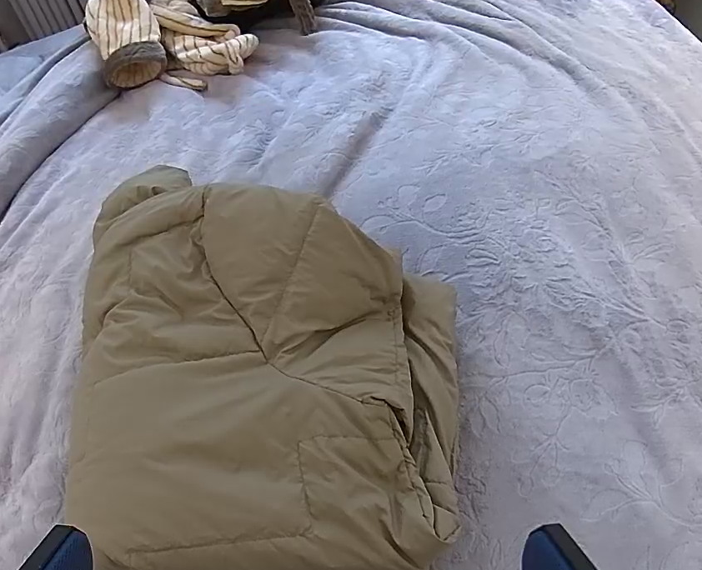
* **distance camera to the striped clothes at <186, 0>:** 30.1 inches
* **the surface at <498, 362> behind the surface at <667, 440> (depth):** 2.9 inches
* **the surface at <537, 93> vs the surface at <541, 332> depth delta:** 9.0 inches
